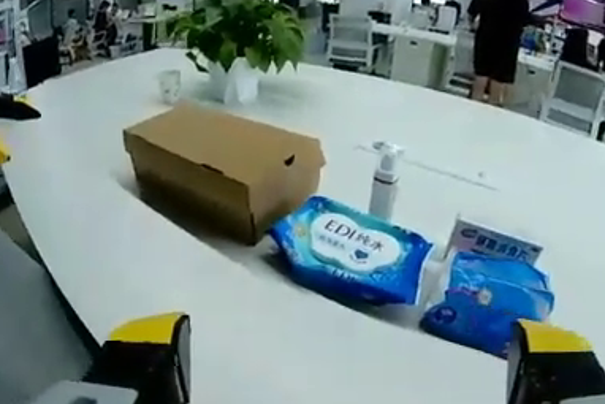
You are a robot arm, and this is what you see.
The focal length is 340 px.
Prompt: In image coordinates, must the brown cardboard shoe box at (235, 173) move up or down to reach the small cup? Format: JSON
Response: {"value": "up"}

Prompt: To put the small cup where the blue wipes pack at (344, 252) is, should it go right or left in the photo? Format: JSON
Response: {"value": "right"}

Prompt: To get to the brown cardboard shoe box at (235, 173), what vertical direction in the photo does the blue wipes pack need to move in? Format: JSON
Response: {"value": "up"}

